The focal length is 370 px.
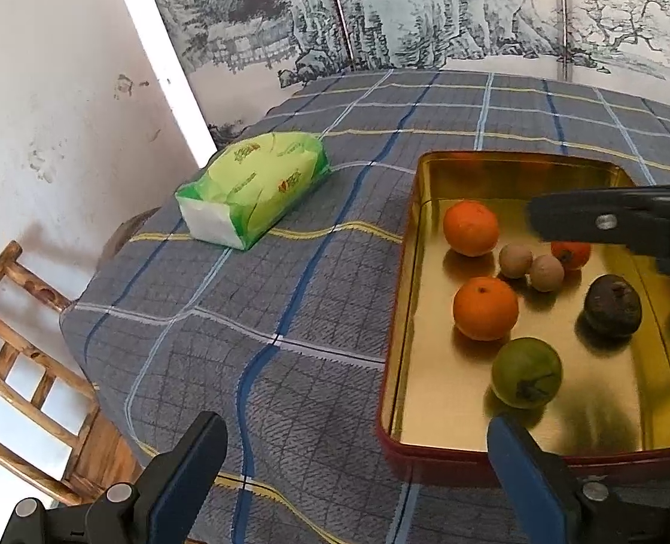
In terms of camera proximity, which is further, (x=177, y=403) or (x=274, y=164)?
(x=274, y=164)

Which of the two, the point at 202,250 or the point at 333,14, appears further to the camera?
the point at 333,14

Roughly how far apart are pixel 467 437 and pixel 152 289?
29.8cm

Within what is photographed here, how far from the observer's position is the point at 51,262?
71.3cm

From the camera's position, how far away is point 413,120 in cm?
46.2

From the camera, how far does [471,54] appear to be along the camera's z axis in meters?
0.684

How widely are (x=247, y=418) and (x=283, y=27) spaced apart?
894 millimetres

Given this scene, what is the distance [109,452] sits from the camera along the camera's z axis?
0.558 meters

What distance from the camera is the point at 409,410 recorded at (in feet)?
0.597

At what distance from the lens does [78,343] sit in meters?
0.299

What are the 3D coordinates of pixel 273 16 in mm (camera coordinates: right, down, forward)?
(-159, -632, 737)

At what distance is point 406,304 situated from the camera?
211mm

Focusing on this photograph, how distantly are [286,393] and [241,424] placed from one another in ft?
0.107

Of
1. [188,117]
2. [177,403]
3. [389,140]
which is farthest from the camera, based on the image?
[188,117]

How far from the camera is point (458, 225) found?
239 millimetres

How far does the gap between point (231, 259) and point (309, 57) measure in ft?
2.349

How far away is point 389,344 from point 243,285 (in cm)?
15.9

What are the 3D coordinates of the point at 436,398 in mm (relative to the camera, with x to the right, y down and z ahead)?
(54, 67, 184)

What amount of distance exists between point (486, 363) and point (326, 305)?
0.363 feet

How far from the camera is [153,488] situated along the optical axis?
0.216 ft

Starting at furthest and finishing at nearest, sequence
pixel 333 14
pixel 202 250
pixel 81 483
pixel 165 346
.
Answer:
pixel 333 14
pixel 81 483
pixel 202 250
pixel 165 346

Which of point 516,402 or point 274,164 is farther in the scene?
point 274,164

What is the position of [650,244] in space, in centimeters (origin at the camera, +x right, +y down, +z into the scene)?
(7.6, -1.0, 6.5)
